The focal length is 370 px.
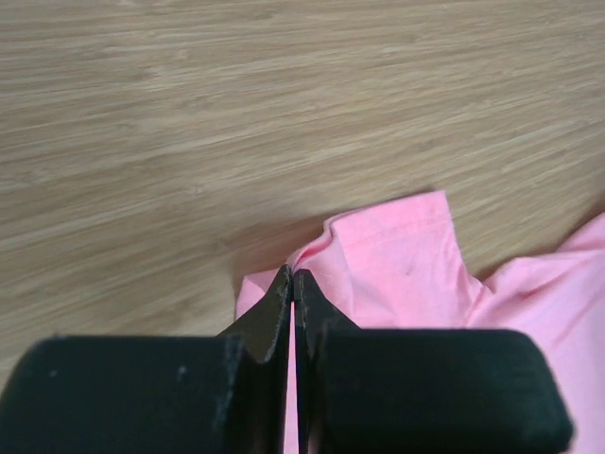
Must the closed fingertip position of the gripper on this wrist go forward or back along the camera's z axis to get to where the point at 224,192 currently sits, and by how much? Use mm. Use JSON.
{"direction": "forward", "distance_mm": 35}

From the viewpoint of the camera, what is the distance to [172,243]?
0.571ft

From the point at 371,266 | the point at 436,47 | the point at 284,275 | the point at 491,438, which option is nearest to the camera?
the point at 491,438

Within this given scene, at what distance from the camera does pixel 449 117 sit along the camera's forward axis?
0.253 meters

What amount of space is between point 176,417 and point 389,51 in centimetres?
24.5

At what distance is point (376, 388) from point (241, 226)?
163 mm

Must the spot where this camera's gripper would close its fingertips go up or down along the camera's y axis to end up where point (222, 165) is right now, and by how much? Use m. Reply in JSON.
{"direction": "up", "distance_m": 0.049}

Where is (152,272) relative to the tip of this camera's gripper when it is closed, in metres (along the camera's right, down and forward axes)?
(-0.066, 0.002, 0.021)

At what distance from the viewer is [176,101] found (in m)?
0.174

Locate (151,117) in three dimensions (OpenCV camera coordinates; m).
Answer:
(-0.070, -0.051, 0.169)

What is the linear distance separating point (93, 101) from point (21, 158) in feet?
0.120

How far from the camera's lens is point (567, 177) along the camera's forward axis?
0.315m

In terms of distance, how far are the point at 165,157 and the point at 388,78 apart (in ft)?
0.468

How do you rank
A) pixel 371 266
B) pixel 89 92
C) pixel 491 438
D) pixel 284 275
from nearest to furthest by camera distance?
1. pixel 491 438
2. pixel 284 275
3. pixel 89 92
4. pixel 371 266

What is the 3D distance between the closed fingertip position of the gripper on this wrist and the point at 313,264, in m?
0.049

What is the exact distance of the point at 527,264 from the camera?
280 millimetres

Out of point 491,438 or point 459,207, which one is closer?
point 491,438

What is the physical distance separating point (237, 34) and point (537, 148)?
24.9cm

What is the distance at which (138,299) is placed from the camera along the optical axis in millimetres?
168

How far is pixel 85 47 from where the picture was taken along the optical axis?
0.157m

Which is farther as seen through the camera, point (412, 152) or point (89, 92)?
point (412, 152)

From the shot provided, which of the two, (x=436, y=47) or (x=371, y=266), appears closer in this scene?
(x=371, y=266)

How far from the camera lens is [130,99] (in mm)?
165

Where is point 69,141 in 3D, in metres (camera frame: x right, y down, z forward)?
(-0.099, -0.037, 0.155)

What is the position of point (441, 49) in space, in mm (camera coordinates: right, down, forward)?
(94, -121, 249)

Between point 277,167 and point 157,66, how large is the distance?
0.074 metres

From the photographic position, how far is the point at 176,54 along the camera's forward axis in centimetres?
17.4
